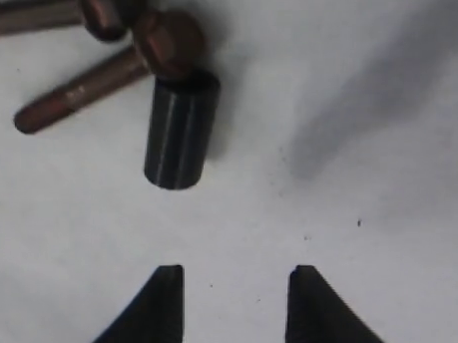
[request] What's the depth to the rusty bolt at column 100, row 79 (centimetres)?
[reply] 14 centimetres from the camera.
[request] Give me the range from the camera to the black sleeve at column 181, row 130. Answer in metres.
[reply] 0.13 metres or so.
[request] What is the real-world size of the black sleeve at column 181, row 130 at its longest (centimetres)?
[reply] around 3 centimetres
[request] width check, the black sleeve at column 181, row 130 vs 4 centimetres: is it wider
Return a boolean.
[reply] false
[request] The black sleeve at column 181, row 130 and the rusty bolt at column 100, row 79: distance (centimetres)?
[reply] 3 centimetres or so.
